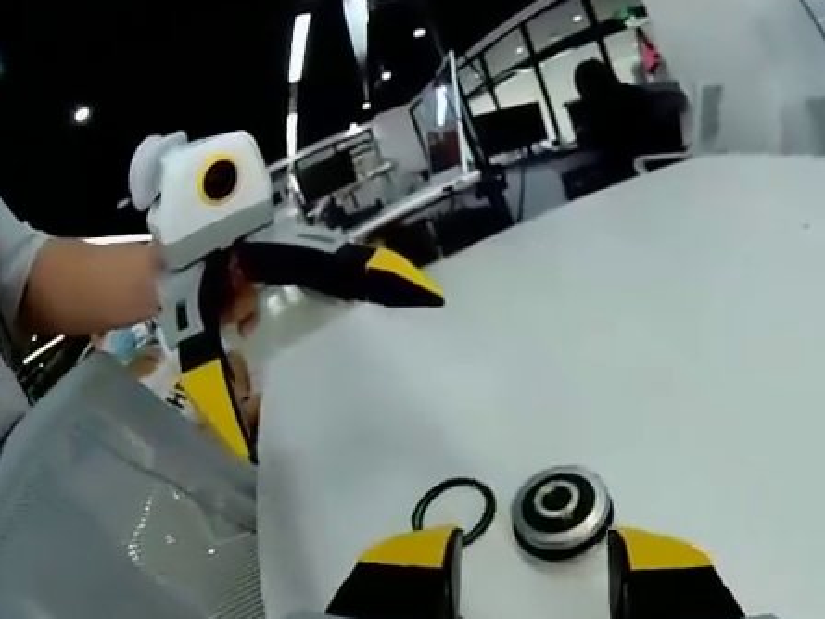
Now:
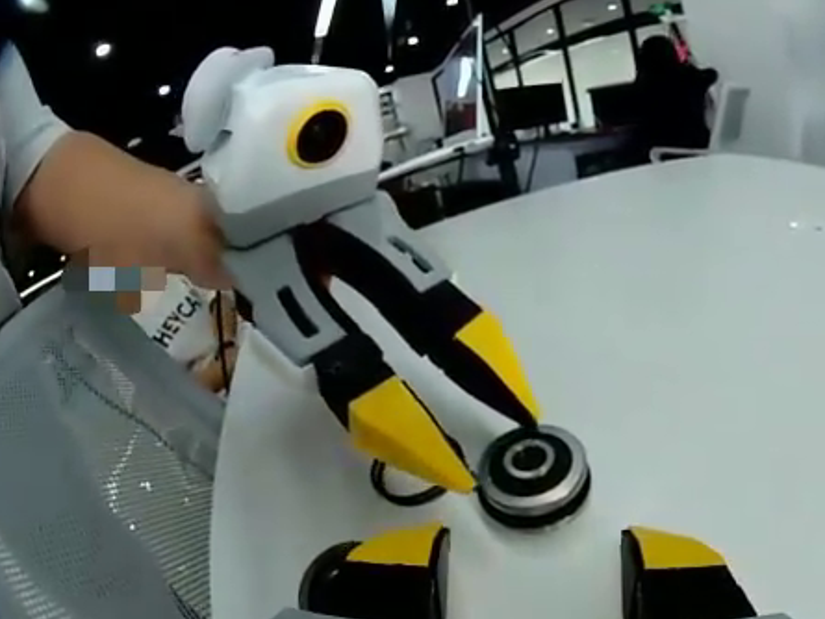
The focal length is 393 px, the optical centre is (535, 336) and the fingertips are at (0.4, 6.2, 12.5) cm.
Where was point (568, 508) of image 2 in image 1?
[594, 540]
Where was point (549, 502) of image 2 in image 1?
[577, 536]
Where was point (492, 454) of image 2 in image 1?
[523, 497]
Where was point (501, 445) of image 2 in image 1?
[530, 488]
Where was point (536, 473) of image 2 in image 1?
[564, 512]
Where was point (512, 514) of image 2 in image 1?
[544, 548]
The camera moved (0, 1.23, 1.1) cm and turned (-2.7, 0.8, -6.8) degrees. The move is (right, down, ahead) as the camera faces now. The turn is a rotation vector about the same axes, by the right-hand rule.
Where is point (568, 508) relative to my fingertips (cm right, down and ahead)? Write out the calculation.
Match in image 1: (594, 540)
Lens distortion: too large to triangulate
Estimated depth ≈ 13.3 cm
Right of the camera ≈ 1.2 cm
Down from the camera ≈ 6.3 cm
From the fingertips = (right, down, depth) - fingertips = (1.2, 6.3, 13.3) - (0.4, 6.2, 12.5) = (0.8, 0.1, 0.8) cm
Is that point where the fingertips would close? maybe
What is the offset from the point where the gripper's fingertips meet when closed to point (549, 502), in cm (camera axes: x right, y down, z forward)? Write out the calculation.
Match in image 1: (577, 536)
Lens distortion: too large to triangulate
Estimated depth ≈ 12.8 cm
Right of the camera ≈ 0.5 cm
Down from the camera ≈ 5.8 cm
From the fingertips = (right, down, depth) - fingertips = (0.5, 5.8, 12.8) - (0.4, 6.2, 12.5) = (0.1, -0.4, 0.3) cm
Is that point where the fingertips would close? yes
